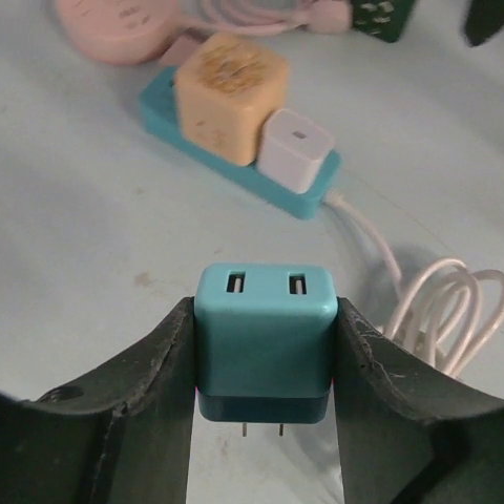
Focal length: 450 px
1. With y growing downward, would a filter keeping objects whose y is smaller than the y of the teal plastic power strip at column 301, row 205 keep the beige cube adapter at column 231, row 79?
Yes.
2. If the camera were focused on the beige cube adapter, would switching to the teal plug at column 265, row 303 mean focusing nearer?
Yes.
